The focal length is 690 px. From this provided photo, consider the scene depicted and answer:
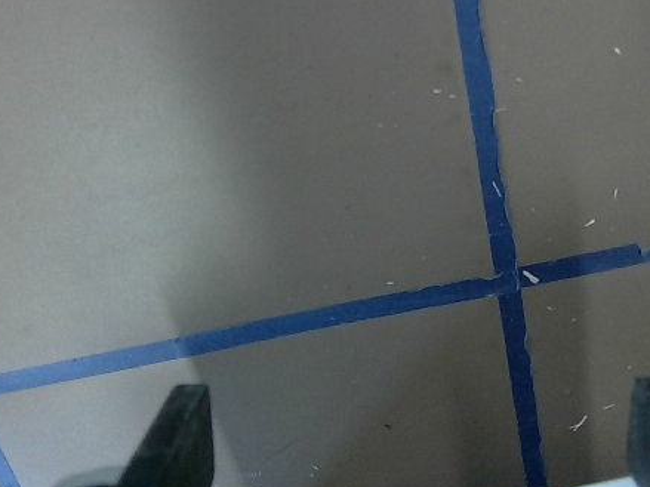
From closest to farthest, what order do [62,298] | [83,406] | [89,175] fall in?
[89,175] < [62,298] < [83,406]

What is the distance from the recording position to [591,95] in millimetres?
249

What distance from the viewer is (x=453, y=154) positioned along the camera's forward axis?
260mm

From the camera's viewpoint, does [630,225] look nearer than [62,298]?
Yes

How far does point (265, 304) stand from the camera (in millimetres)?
289

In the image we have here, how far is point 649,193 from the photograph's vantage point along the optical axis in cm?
26.3

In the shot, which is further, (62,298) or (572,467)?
(572,467)

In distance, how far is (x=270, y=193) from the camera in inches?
10.60

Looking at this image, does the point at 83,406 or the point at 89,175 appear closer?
the point at 89,175

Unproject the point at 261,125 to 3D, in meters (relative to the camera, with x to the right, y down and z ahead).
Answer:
(-0.024, -0.044, 0.258)

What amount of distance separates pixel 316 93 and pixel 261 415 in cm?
14.5

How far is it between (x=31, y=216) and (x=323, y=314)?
121 millimetres

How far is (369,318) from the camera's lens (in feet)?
0.951

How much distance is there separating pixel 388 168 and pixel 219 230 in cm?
7.1

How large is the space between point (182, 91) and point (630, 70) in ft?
0.536

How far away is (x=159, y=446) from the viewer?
4.74 inches

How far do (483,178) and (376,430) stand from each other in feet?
0.410

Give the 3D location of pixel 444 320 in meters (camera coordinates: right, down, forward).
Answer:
(0.050, 0.032, 0.289)

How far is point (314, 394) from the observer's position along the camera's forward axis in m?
0.306

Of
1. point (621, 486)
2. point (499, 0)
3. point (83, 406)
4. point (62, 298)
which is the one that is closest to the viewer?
point (621, 486)

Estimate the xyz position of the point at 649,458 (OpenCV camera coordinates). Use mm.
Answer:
(62, 41, 129)

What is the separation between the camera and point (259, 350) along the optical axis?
298mm

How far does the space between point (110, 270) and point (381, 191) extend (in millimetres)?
114
